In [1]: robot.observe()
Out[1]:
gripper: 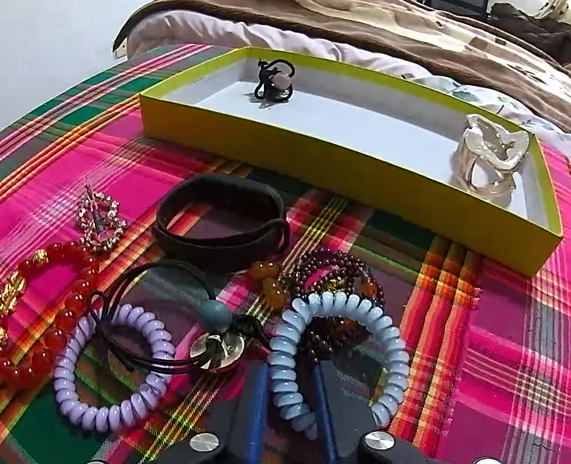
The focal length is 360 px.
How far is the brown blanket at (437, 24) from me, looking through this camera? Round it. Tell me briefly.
Approximately 96 centimetres.
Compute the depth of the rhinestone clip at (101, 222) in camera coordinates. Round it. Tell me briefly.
About 18 centimetres.
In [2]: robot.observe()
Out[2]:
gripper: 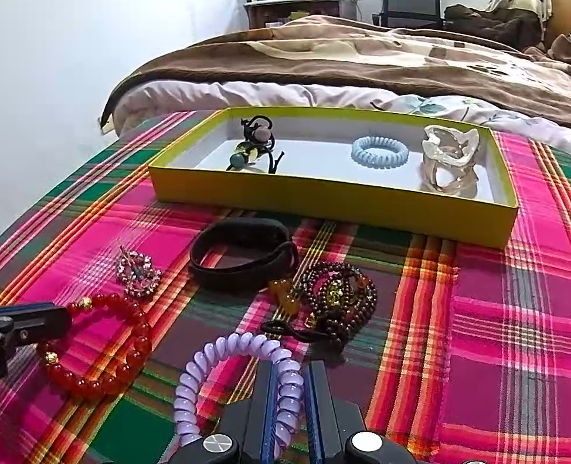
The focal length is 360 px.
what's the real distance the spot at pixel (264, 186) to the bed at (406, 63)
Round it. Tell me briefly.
About 88 centimetres apart.
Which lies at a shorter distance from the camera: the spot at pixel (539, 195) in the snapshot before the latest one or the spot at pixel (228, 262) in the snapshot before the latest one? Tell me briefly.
The spot at pixel (228, 262) in the snapshot before the latest one is closer.
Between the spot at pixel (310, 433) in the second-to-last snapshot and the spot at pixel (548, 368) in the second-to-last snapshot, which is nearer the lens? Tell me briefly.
The spot at pixel (310, 433) in the second-to-last snapshot is the nearer one.
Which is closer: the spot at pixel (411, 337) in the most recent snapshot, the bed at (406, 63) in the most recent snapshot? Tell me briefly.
The spot at pixel (411, 337) in the most recent snapshot, it seems.
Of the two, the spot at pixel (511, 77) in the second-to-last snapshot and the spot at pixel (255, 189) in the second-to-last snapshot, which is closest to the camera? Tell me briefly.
That's the spot at pixel (255, 189) in the second-to-last snapshot.
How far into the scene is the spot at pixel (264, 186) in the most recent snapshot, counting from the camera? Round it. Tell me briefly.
Roughly 25 centimetres from the viewpoint.
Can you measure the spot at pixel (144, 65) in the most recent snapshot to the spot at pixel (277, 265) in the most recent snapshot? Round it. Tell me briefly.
Roughly 91 centimetres in a straight line.
